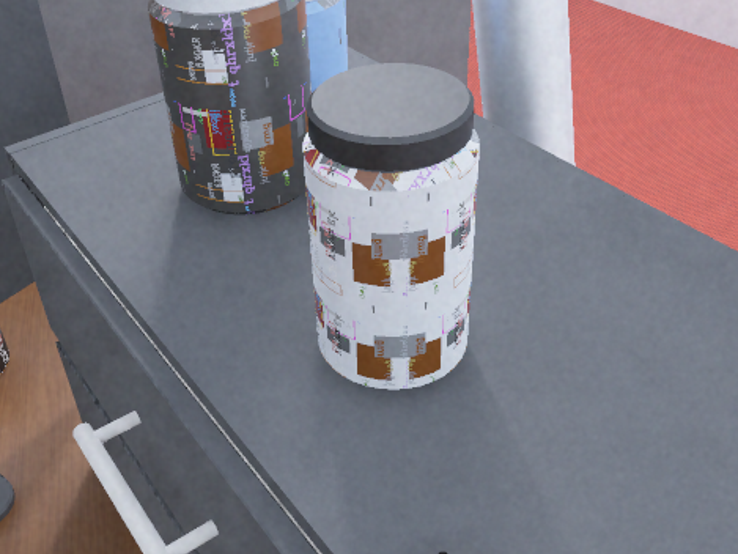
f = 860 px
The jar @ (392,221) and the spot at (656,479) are fifteen centimetres apart.
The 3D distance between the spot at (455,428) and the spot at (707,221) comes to one hundred ninety-three centimetres.
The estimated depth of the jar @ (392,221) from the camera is thirty-two centimetres.
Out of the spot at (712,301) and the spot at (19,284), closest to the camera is the spot at (712,301).
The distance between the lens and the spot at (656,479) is thirty-five centimetres.
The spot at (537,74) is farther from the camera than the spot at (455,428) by twenty-nine centimetres.
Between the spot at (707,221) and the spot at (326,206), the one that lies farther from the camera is the spot at (707,221).
